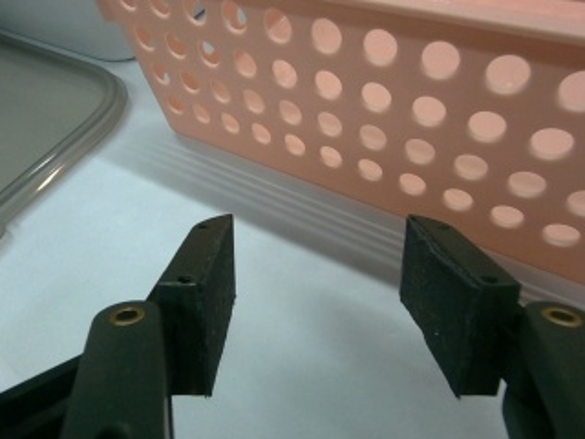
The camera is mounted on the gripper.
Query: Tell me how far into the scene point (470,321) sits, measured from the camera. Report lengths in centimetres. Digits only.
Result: 7.0
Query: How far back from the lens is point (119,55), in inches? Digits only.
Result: 8.9
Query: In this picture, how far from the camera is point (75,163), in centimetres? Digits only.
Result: 18.4
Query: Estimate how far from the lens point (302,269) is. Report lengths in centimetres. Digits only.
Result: 14.1
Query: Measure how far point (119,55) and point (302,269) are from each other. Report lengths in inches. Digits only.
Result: 6.9
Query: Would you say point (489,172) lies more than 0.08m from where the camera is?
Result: yes
